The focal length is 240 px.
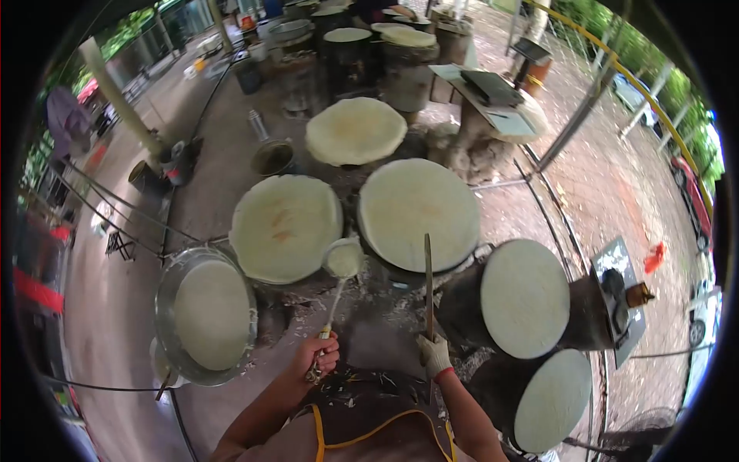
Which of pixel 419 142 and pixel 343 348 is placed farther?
pixel 419 142

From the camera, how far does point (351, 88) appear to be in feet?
6.273

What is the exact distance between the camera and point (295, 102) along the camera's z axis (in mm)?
1885

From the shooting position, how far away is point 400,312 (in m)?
1.372

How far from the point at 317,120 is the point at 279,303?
0.894m

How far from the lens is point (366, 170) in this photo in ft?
3.297

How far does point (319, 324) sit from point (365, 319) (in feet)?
0.938

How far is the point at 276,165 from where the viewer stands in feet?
4.614

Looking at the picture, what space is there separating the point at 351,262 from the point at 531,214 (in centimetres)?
184.8

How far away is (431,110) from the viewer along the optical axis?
7.257 feet

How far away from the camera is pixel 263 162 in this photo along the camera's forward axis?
1.360 metres

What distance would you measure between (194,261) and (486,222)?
1.858m

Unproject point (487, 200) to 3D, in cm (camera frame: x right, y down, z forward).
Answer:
(93.1, -27.9, 173.4)

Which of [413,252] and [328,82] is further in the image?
[328,82]

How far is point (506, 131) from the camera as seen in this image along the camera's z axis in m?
1.045

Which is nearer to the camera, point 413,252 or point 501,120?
point 413,252

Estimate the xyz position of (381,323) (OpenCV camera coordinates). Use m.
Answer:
(0.059, 0.536, 1.367)

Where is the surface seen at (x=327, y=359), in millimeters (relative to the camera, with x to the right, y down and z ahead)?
(-71, 203, 341)

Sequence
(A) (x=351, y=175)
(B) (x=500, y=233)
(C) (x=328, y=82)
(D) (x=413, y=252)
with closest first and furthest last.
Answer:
(D) (x=413, y=252)
(A) (x=351, y=175)
(B) (x=500, y=233)
(C) (x=328, y=82)

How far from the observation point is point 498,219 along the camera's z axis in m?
1.678

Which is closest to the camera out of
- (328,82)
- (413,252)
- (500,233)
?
(413,252)

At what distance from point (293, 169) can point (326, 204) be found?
721 millimetres

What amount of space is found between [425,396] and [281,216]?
674mm
